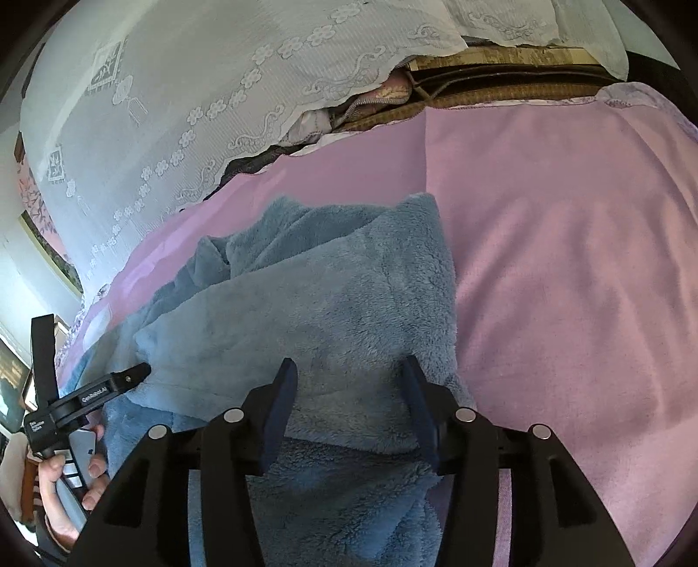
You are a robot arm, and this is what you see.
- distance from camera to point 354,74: 0.34 metres
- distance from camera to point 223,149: 0.49 metres
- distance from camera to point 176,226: 0.45 metres
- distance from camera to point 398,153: 0.25 metres
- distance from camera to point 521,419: 0.08 metres
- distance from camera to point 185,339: 0.18 metres
